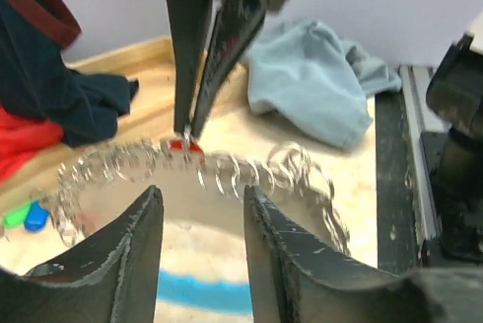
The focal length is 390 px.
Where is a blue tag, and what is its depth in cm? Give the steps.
Pixel: (34, 223)
Edge pixels: (31, 232), (41, 208)
Apparent size = √((41 - 31)² + (232 - 208)²) = 26 px
Real size ≈ 2.9 cm
Depth = focal length · real size / apparent size = 390 · 2.9 / 26 = 43.5 cm
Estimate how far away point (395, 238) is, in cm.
37.8
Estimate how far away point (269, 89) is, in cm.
51.7
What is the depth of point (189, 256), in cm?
36.2
